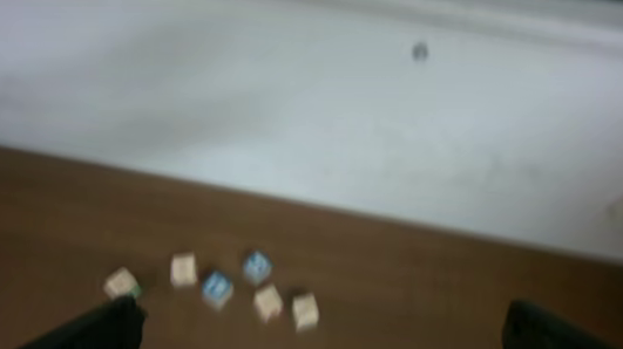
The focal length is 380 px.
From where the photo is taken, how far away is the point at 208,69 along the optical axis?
0.47 metres

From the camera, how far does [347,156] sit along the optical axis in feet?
1.80

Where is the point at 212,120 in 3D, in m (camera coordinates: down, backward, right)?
(-0.076, -0.536, -0.137)

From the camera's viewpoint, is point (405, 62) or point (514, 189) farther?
point (514, 189)

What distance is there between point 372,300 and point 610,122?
0.38m

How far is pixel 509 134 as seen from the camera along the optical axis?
1.520 ft

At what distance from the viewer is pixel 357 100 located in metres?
0.46

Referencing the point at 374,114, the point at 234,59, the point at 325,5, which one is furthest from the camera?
the point at 374,114

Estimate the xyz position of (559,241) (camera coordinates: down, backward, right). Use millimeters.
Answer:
(115, -635, 423)

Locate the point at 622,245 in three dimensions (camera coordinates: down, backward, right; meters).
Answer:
(0.118, -0.613, 0.517)

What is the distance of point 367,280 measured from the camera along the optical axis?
59.0 centimetres

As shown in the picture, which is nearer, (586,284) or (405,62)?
(405,62)

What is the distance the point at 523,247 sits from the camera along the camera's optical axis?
64.8 cm

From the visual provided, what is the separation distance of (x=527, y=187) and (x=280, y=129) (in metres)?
0.36

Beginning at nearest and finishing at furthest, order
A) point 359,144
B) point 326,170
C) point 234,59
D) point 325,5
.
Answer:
point 325,5 < point 234,59 < point 359,144 < point 326,170

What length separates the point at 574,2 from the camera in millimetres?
346

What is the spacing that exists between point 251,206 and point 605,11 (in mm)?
528

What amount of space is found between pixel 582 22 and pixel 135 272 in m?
0.63

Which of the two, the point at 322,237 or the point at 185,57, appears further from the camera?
the point at 322,237

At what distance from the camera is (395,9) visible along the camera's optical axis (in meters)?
0.36

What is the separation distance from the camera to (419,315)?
0.56 m

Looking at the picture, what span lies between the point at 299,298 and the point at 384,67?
1.149ft

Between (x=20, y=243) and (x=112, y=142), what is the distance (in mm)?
201
